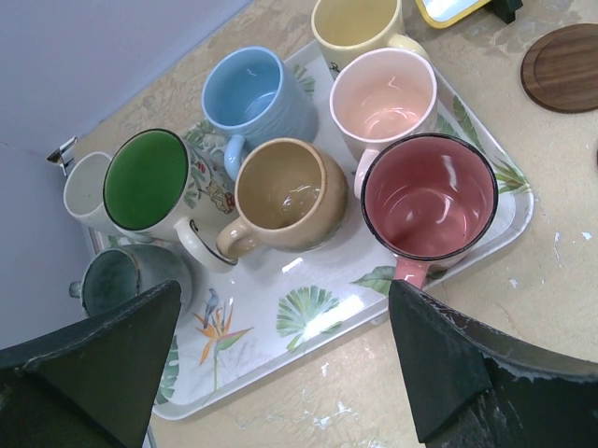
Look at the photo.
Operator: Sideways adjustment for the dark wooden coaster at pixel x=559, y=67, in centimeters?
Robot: right 25.1 cm
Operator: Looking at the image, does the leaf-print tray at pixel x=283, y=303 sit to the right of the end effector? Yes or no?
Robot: no
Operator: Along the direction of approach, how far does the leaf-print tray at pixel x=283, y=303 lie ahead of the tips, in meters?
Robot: approximately 0.116 m
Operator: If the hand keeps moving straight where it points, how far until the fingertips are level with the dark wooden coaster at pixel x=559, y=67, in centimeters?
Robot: approximately 25.6 cm
